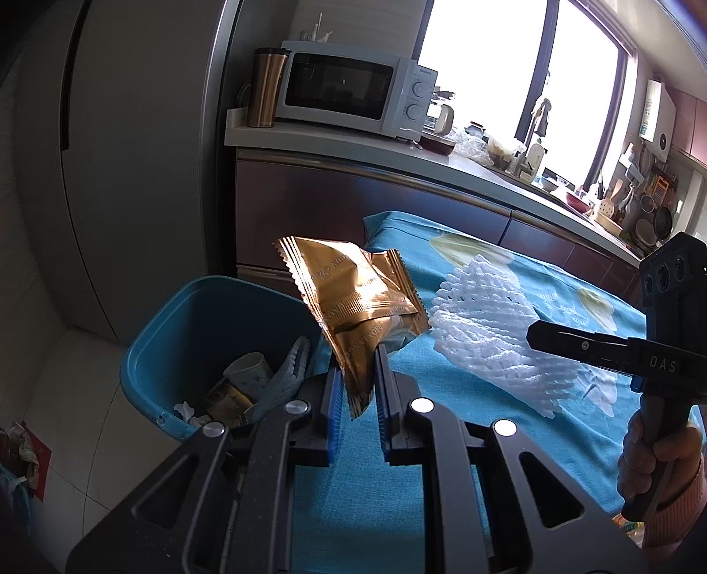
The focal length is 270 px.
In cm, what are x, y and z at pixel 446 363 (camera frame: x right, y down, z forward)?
(7.5, 6.5, 21.3)

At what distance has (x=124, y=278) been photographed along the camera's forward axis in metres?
0.579

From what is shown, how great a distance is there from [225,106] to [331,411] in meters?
0.638

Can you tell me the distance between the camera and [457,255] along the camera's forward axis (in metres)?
0.385

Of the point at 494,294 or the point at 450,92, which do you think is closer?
the point at 494,294

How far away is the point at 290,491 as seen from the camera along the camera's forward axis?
0.050m

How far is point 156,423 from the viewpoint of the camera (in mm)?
158

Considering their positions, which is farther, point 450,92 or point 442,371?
point 450,92

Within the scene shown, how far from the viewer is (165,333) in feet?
0.833

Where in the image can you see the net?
(486, 336)

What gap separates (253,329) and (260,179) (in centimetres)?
38.3

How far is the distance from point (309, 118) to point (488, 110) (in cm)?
94.4

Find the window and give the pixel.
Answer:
[576,110]

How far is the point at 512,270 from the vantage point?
1.293 ft

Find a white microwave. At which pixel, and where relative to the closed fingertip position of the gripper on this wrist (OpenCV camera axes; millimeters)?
(354, 86), offset (-7, -568, 458)

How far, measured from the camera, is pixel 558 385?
0.136 meters

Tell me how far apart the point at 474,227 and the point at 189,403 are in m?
0.732

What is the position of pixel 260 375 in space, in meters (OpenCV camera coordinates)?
(-0.132, 0.125, 0.345)

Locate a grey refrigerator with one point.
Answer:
(133,155)

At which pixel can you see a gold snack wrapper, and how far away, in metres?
[354,300], 0.123 metres

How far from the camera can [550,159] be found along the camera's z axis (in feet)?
3.809

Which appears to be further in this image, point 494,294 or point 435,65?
point 435,65

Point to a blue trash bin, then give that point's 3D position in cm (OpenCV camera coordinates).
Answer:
(146, 353), at (-22.6, 7.3, 22.1)
